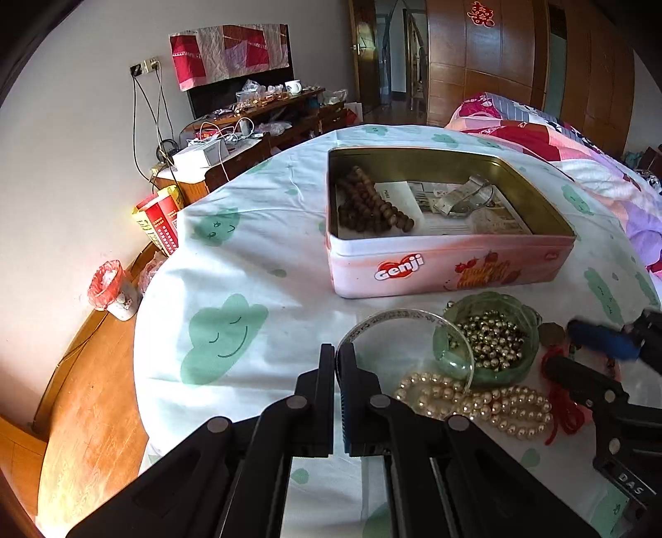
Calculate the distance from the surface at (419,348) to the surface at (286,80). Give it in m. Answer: Around 2.00 m.
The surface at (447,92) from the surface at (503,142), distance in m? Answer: Around 2.58 m.
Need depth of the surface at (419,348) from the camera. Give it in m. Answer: Around 0.14 m.
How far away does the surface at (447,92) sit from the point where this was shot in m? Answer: Around 2.05 m.
